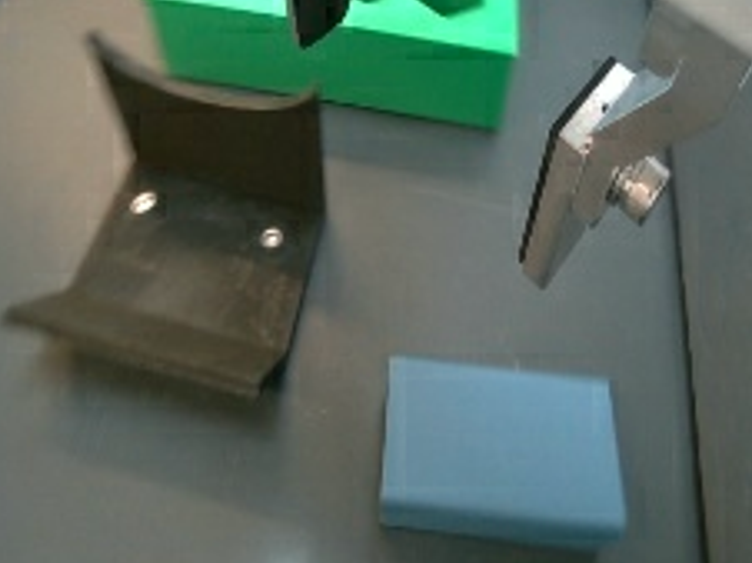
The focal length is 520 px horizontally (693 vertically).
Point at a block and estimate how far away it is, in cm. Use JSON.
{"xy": [530, 458], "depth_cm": 21.8}
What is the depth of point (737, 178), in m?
0.293
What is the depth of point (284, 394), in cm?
25.7
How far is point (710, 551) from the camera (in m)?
0.227
